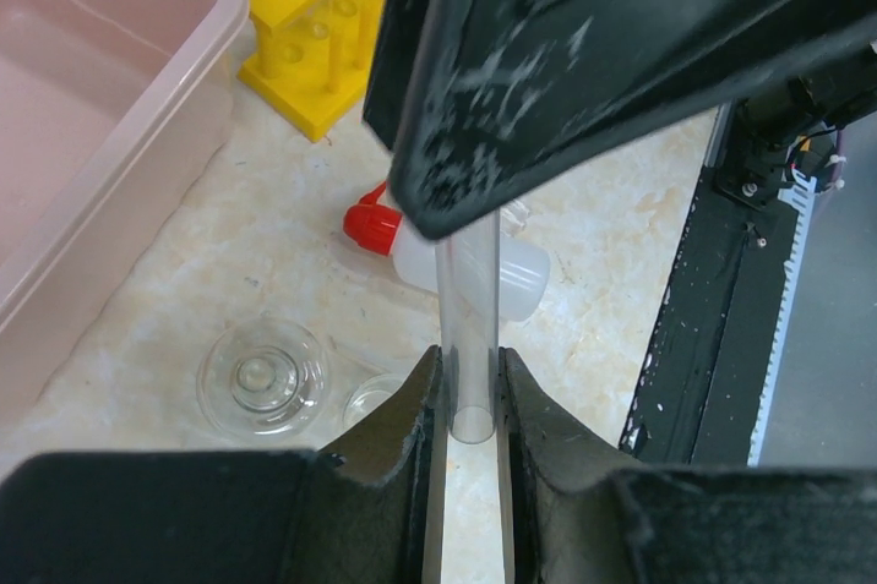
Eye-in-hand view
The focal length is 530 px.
1. To set a sponge in the opposite half of the image from the part of the yellow holed rack seen at (306, 70), should the robot put it in the left or right half?
right
2. In the camera image, if the gripper moves a little to the right, is it moving toward or away from the bottle seen at (375, 227)?
away from
